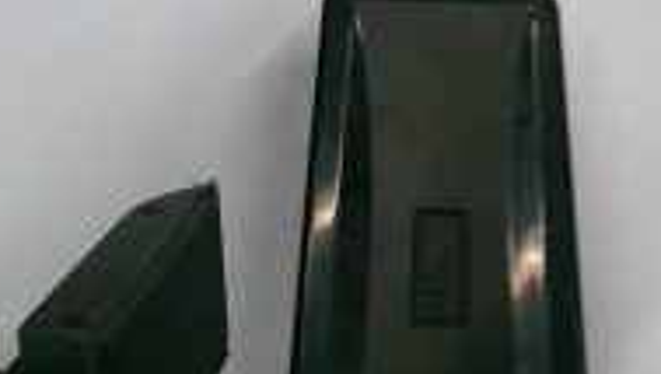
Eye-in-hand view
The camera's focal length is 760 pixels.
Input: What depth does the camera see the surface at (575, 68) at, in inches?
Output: 7 inches
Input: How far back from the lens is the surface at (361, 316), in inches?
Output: 5 inches
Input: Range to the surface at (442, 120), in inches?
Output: 6 inches
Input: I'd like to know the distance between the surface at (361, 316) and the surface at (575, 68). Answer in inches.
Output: 4 inches
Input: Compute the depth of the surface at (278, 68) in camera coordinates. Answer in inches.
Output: 8 inches
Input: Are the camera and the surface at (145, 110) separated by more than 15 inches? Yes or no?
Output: no
